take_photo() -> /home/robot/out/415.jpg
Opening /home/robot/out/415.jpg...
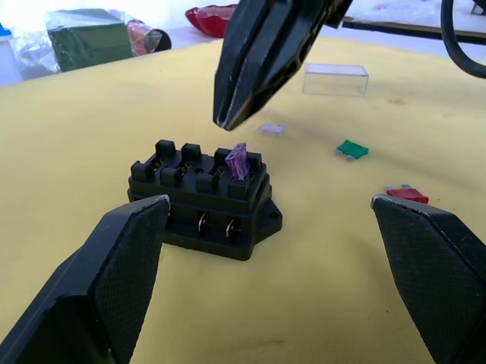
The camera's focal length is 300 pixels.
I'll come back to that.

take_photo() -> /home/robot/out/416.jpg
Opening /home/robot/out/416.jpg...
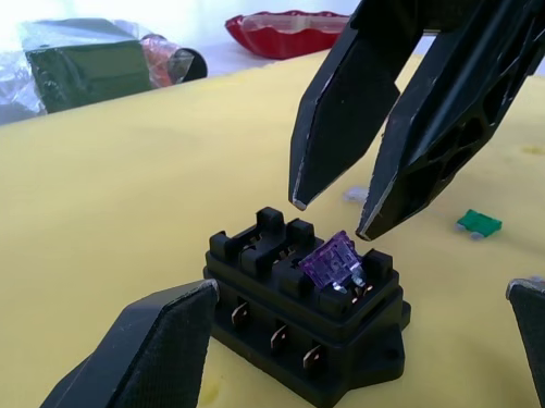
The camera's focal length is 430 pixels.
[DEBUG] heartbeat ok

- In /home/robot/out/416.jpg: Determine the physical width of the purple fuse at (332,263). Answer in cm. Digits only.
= 1.7
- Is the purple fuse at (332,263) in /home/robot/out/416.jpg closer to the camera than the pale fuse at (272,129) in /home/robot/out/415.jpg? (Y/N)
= Y
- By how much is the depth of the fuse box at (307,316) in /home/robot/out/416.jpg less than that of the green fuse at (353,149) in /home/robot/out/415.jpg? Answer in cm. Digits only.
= 8.3
